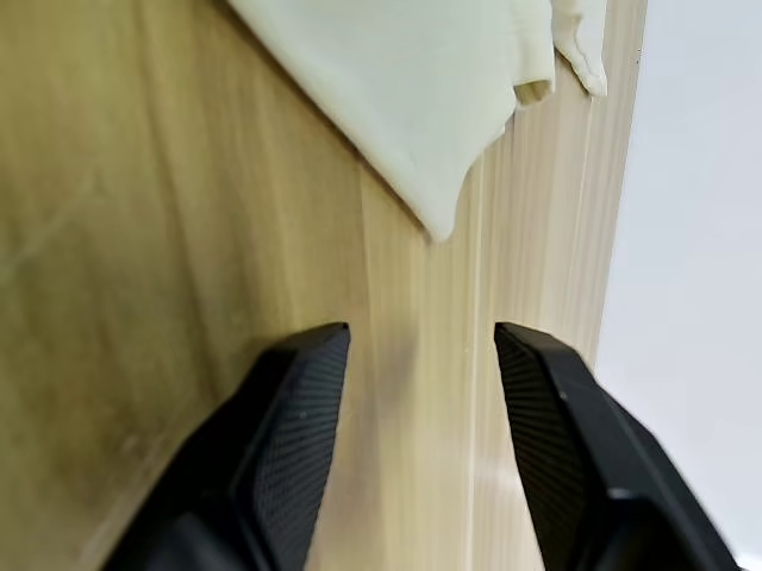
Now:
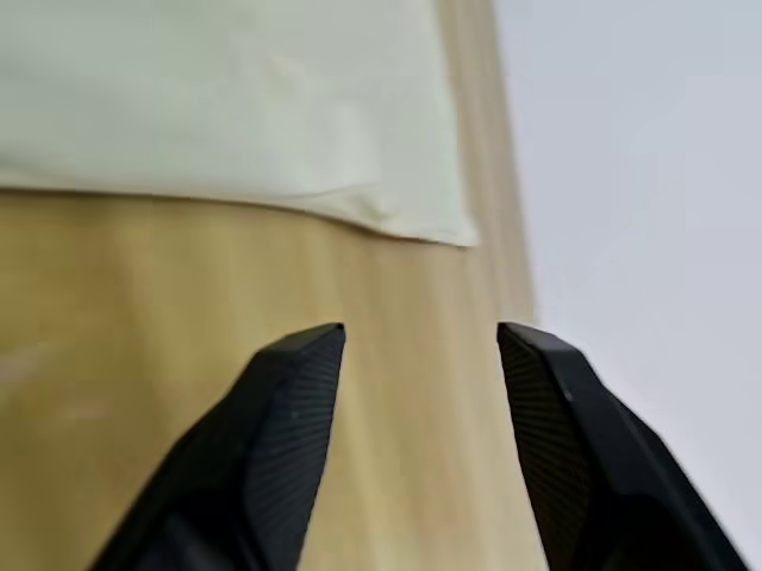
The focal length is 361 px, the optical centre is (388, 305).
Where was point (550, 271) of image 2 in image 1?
[687, 177]
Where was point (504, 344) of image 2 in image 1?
on the gripper
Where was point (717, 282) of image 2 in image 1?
out of view
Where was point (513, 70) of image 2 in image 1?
out of view
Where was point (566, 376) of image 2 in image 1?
on the gripper
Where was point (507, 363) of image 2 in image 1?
on the gripper
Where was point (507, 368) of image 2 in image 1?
on the gripper
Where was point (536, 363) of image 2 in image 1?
on the gripper
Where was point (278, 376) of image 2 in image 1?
on the gripper
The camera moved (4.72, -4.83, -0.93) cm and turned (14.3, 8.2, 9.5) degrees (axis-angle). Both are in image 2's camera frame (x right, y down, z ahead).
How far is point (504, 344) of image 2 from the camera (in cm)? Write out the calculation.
In image 1: it moves with the camera, so can't triangulate
Depth by eye ≈ 9.5 cm
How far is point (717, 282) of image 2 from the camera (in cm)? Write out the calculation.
In image 1: out of view, so can't triangulate
Depth by eye ≈ 52.3 cm
